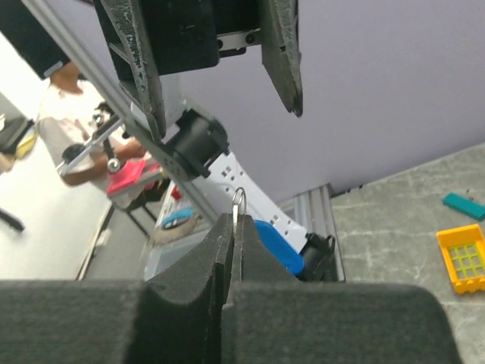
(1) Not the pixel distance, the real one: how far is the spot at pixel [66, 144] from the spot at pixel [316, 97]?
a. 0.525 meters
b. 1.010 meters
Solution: b
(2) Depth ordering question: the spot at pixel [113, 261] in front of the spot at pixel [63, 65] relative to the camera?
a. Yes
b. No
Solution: b
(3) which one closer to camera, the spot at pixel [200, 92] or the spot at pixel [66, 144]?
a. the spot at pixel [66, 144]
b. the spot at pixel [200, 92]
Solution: b
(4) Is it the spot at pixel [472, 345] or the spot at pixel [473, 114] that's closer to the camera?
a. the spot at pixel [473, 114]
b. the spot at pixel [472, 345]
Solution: b
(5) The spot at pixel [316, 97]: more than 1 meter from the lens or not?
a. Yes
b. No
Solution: b
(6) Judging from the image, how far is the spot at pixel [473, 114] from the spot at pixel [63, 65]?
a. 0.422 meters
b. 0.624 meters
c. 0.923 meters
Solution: c
